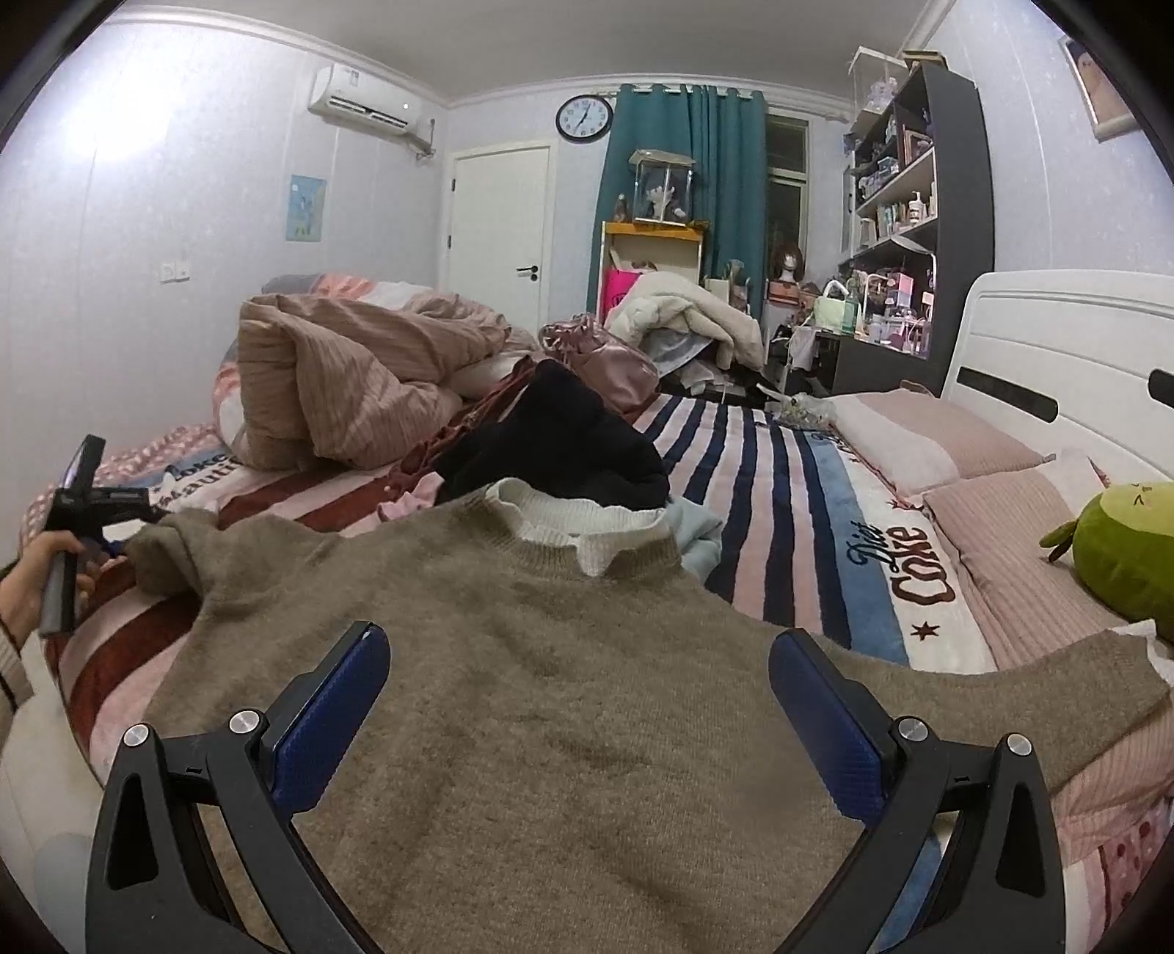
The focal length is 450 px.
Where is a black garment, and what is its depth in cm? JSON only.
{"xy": [560, 439], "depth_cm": 42.3}
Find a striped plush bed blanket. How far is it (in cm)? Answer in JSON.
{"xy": [821, 551], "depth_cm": 52.9}
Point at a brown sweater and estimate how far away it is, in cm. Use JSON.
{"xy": [577, 763], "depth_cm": 23.3}
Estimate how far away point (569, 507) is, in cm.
41.9
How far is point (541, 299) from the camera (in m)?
3.05
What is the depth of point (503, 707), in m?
0.27
